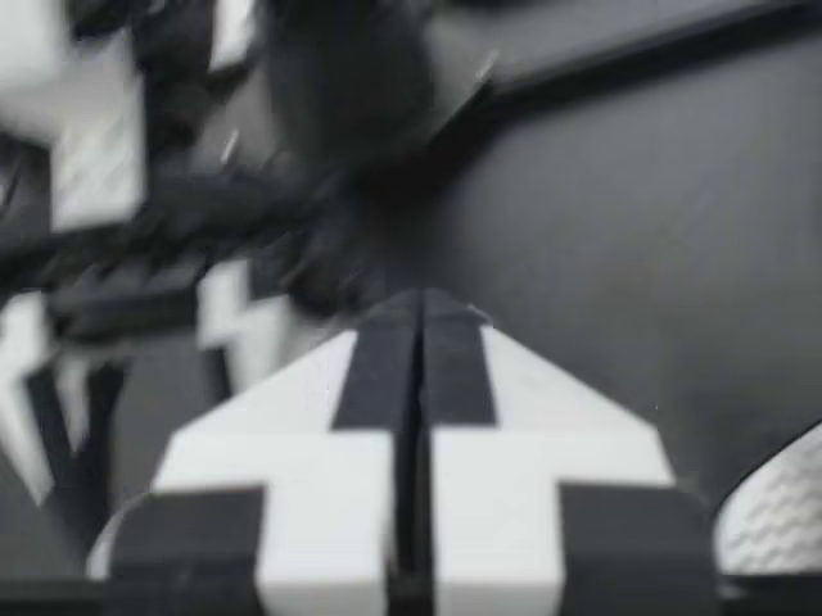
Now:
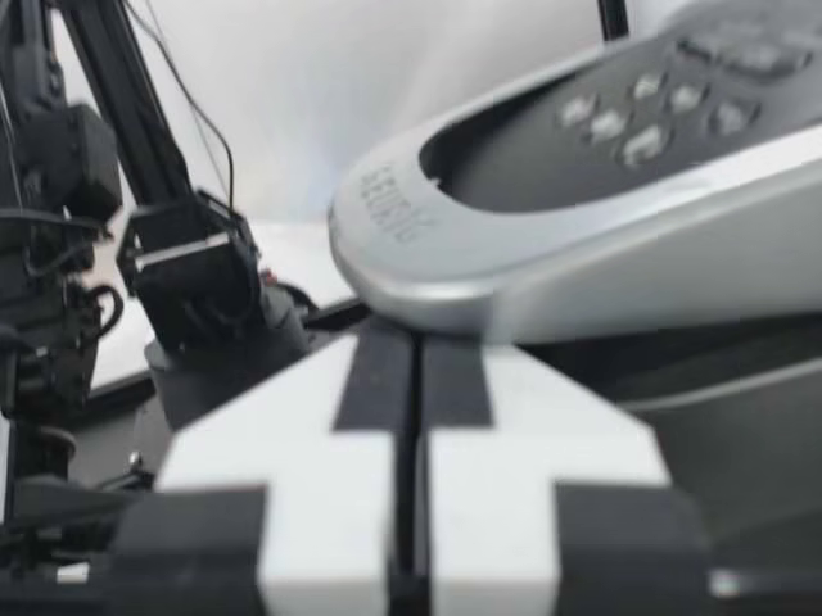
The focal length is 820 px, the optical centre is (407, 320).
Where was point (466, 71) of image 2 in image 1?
out of view
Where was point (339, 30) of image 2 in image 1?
out of view
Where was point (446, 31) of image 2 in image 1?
out of view
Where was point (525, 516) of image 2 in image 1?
on the gripper
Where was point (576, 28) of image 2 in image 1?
out of view
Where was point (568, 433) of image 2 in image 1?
on the gripper
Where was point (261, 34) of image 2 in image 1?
out of view
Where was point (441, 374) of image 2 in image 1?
on the gripper
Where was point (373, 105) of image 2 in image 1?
out of view
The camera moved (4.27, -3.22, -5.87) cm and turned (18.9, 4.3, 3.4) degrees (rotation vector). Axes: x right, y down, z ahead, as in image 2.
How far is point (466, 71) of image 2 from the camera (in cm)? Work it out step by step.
In image 1: out of view, so can't triangulate
Depth ≈ 83.4 cm
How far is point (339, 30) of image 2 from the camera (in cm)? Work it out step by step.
In image 1: out of view, so can't triangulate
Depth ≈ 83.1 cm
